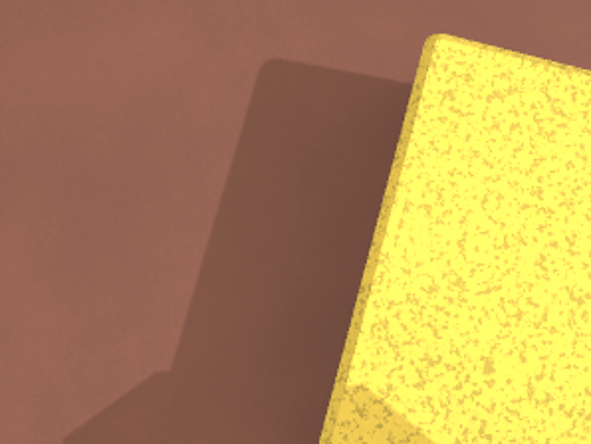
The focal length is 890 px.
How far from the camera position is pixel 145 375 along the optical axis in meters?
0.181

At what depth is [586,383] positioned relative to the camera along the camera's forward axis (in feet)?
0.476

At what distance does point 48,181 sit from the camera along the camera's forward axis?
0.629ft

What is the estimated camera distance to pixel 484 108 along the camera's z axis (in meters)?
0.157

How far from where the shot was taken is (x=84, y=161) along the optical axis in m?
0.192

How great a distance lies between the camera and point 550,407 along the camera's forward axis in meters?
0.145

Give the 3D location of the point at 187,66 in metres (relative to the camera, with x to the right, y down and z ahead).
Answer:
(-0.022, -0.033, 0.195)

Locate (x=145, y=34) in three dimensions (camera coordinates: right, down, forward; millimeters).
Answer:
(-31, -40, 197)

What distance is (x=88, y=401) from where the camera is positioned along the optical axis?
18.1cm

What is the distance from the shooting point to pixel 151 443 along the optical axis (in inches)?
7.02

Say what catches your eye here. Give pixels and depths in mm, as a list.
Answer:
- sponge [524,322]: 148 mm
